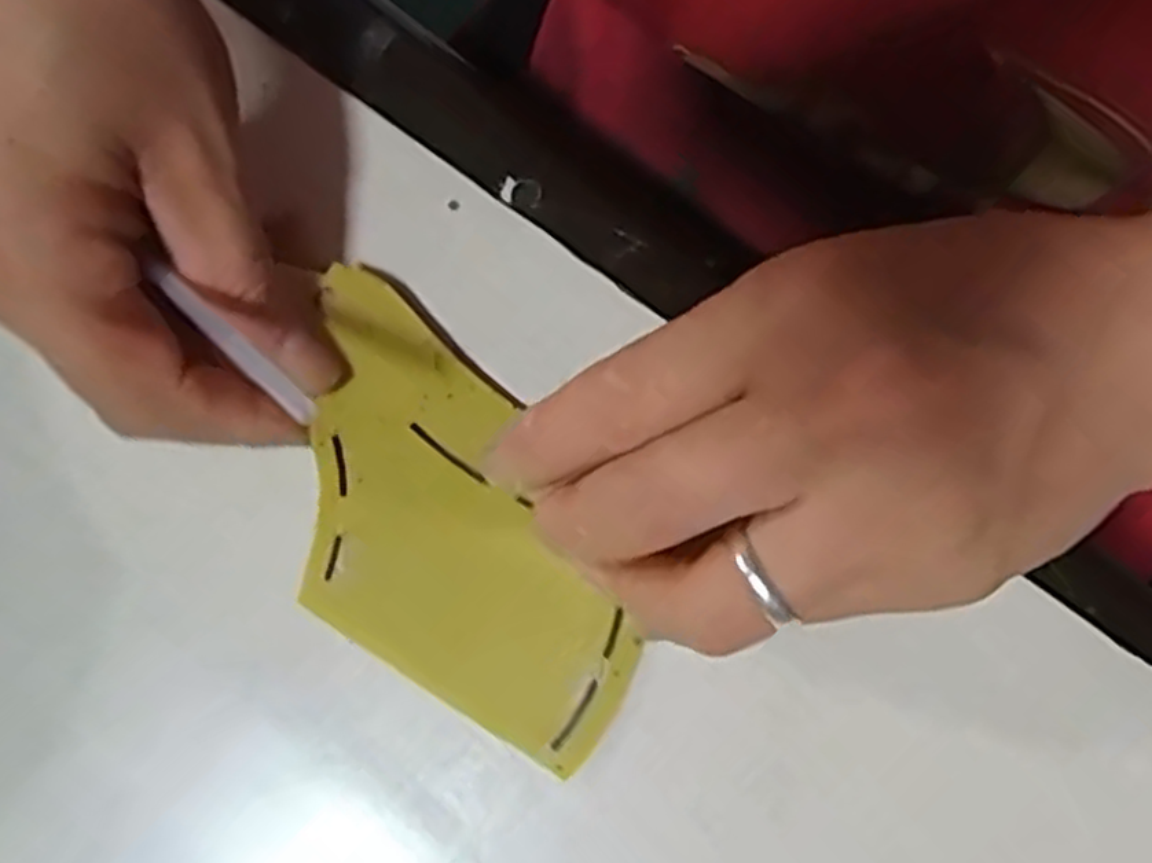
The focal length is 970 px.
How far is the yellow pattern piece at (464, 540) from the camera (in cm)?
23.0
